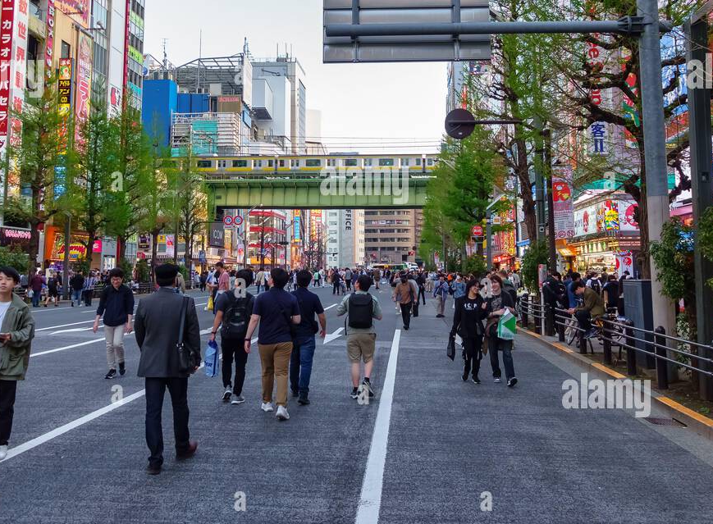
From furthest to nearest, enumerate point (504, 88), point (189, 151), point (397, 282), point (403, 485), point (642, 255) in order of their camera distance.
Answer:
point (189, 151)
point (397, 282)
point (504, 88)
point (642, 255)
point (403, 485)

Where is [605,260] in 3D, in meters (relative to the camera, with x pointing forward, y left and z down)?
(33.98, -12.36, -0.10)

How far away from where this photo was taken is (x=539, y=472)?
5.98 metres

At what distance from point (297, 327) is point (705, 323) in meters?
5.21

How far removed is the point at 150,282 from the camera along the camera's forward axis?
157 ft

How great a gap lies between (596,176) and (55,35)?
45118 mm

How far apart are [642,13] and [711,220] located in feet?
10.9

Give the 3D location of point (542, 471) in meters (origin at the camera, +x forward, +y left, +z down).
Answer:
(6.04, -1.61, 1.80)

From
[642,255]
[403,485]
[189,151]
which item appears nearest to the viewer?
[403,485]

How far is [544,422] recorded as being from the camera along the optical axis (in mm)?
8128

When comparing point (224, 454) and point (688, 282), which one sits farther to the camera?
point (688, 282)

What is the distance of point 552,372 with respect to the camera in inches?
495

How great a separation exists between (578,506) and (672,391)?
17.4ft

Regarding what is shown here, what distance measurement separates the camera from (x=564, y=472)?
600 centimetres

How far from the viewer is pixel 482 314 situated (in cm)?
1106

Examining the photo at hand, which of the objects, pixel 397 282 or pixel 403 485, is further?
pixel 397 282

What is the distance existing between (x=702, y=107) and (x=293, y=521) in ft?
24.7

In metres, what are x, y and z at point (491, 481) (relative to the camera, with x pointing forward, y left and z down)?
(5.68, -1.10, 1.78)

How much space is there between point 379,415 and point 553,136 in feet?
36.5

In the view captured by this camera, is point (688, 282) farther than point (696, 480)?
Yes

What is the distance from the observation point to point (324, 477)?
18.7 feet

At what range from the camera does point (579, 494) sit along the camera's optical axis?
17.5 feet

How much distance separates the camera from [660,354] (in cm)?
1003
